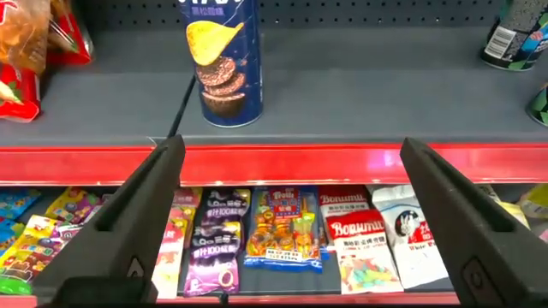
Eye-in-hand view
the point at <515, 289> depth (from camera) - 6.6 centimeters.
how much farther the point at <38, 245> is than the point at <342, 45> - 19.9 centimeters.
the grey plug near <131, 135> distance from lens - Not in frame.
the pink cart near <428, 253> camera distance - No pink cart in view.
